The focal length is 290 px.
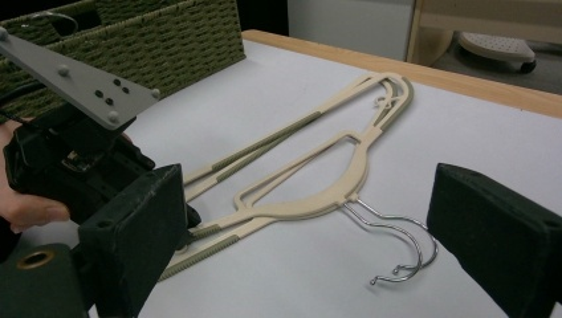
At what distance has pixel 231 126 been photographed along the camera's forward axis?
0.38 metres

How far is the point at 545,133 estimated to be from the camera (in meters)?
0.30

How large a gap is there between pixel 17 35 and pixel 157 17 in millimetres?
288

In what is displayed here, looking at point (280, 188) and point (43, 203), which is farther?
point (280, 188)

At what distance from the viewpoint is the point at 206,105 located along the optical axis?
1.397 feet

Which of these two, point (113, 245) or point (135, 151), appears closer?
point (113, 245)

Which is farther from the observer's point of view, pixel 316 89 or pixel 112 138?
pixel 316 89

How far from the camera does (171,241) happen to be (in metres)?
0.08

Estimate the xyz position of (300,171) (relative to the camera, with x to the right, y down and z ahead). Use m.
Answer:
(0.021, 0.013, 0.301)

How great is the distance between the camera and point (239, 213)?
0.873 ft

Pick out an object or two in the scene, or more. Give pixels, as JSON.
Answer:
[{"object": "hangers", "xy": [318, 199]}]

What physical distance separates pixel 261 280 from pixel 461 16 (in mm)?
1443

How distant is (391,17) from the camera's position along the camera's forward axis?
4.511 feet

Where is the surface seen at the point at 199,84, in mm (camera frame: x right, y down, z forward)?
(-136, -125, 484)

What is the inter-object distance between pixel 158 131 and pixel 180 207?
0.33m

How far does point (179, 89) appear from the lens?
1.540ft

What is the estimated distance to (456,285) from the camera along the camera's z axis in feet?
0.65

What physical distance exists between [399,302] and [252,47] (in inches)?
20.52
